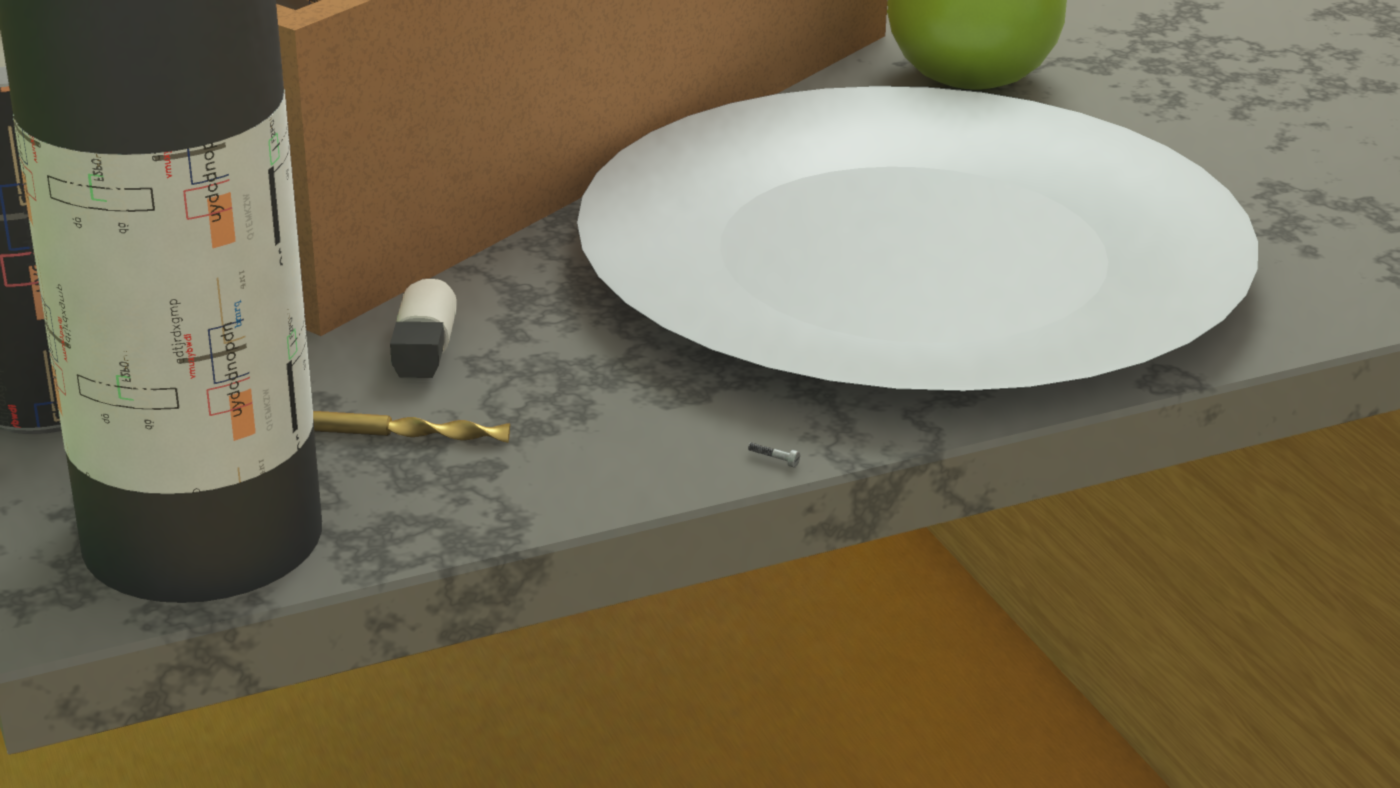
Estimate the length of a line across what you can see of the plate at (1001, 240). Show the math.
True size ≈ 26.1 cm
Edges: (578, 227), (1257, 248)
Size in the image = √((1257 - 578)² + (248 - 227)²) = 679 px
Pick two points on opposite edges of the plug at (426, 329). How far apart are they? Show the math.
True size ≈ 2.0 cm
Edges: (396, 322), (449, 335)
Size in the image = √((449 - 396)² + (335 - 322)²) = 55 px
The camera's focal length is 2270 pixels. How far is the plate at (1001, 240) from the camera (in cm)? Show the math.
Depth = focal length × true size / size in the image = 2270 × 26.1 / 679 = 87.3 cm
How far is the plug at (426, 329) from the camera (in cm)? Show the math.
Depth = focal length × true size / size in the image = 2270 × 2.0 / 55 = 82.5 cm
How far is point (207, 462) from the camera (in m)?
0.673
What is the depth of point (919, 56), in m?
1.023
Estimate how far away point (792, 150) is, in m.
0.965
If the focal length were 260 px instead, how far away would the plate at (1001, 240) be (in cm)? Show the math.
Depth = focal length × true size / size in the image = 260 × 26.1 / 679 = 10.0 cm
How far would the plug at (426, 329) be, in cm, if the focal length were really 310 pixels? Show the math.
Depth = focal length × true size / size in the image = 310 × 2.0 / 55 = 11.3 cm
